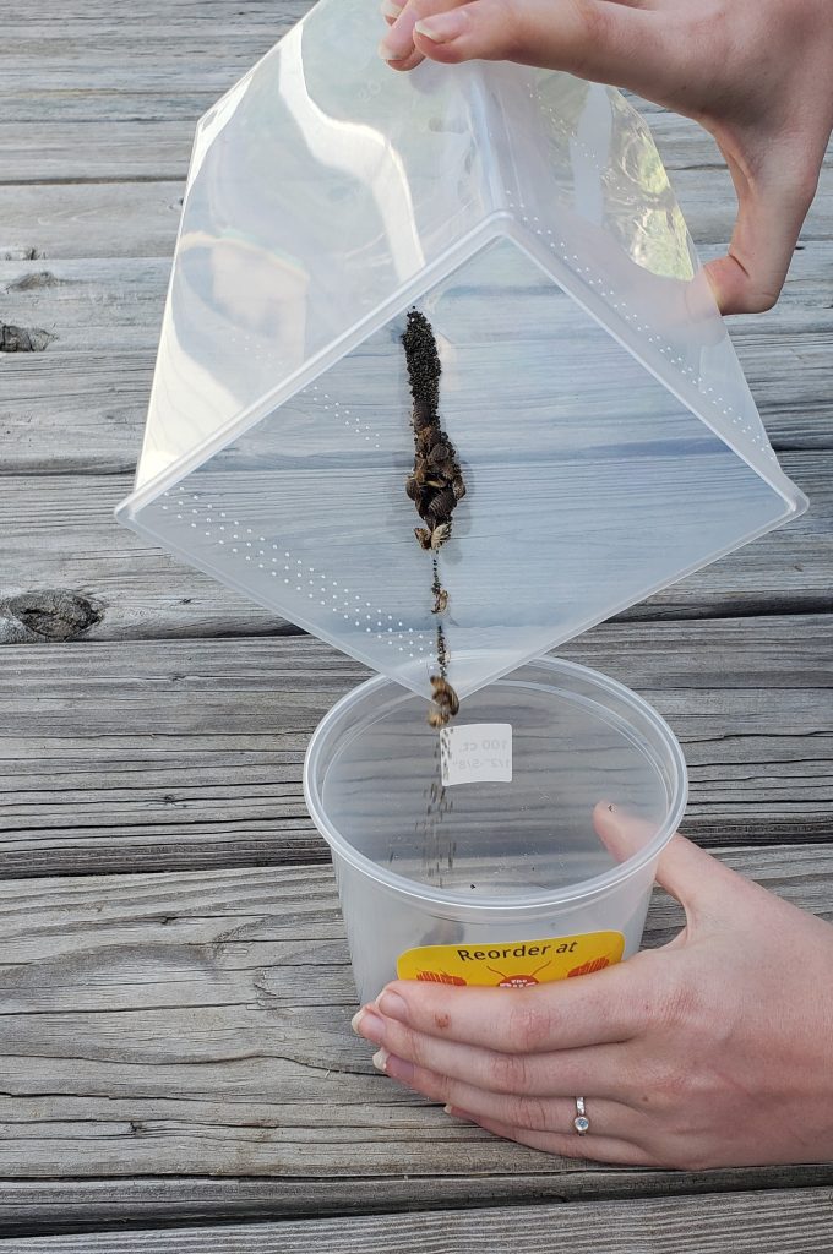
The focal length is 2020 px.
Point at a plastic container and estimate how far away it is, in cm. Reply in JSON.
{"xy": [491, 832], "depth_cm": 70.2}
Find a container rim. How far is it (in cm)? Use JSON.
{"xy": [496, 901], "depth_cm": 57.0}
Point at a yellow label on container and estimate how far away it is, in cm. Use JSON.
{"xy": [512, 959], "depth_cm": 58.5}
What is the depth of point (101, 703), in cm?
73.1
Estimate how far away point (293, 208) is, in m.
0.575
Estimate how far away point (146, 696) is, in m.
0.735
